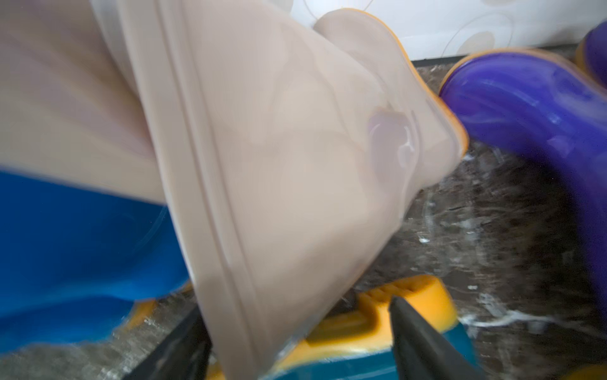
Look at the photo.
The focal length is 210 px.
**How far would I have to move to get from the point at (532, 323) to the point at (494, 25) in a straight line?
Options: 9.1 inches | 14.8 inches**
14.8 inches

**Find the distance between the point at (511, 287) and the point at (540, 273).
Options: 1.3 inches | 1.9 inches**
1.3 inches

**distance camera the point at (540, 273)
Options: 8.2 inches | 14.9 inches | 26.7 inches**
8.2 inches

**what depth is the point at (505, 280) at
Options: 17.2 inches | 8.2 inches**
8.2 inches

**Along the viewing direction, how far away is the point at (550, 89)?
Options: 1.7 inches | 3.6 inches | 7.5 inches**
7.5 inches

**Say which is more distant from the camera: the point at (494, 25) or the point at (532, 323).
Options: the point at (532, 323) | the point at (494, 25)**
the point at (494, 25)

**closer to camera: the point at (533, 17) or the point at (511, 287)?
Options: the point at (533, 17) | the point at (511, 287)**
the point at (511, 287)

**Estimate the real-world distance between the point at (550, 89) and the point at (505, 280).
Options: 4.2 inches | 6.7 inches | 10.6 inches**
6.7 inches

